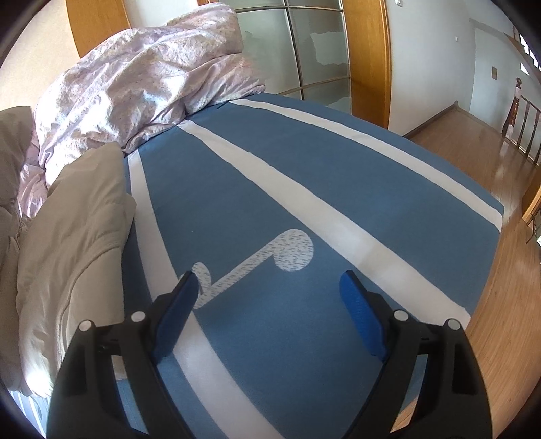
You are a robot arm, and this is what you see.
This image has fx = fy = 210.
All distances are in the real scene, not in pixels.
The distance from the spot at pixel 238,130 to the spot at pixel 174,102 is 21.0 centimetres.
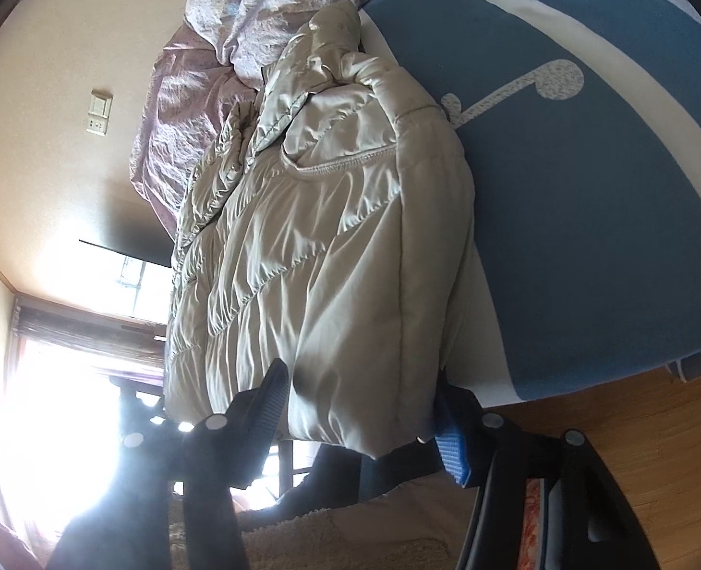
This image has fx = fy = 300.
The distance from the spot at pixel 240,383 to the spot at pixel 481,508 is 16.0 centimetres.
